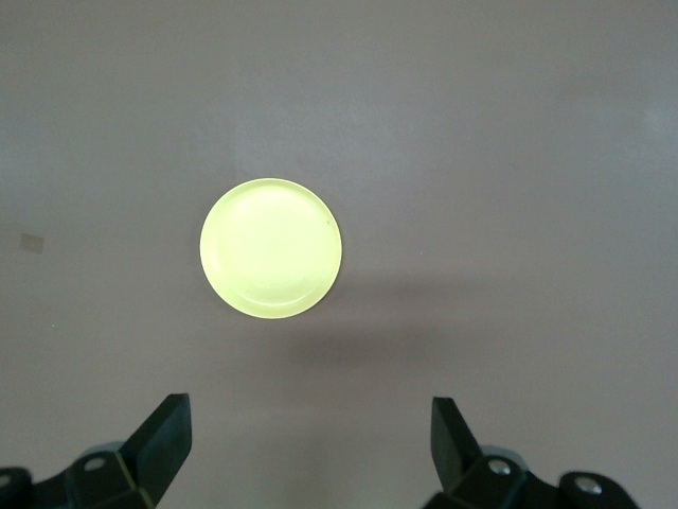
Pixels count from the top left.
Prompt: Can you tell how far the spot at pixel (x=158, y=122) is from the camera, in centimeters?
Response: Roughly 53.5cm.

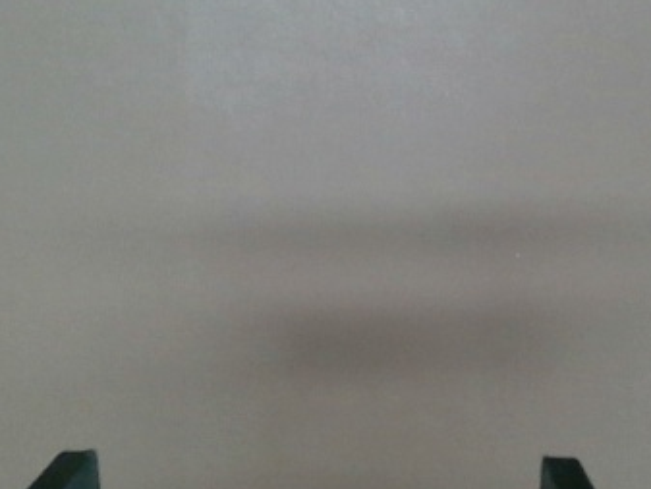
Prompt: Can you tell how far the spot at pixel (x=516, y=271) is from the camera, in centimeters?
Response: Roughly 56.5cm.

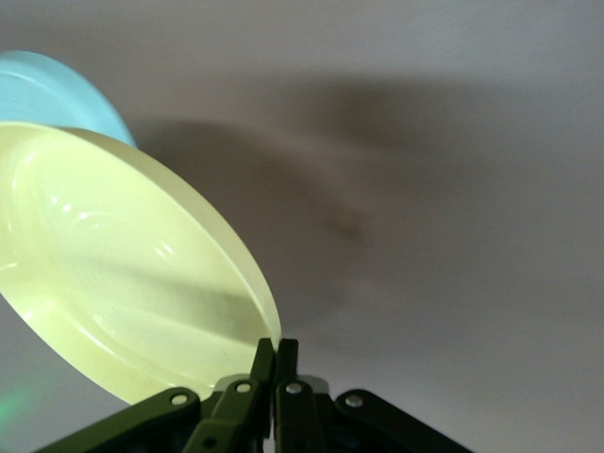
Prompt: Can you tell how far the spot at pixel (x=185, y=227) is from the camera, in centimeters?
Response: Roughly 14.9cm.

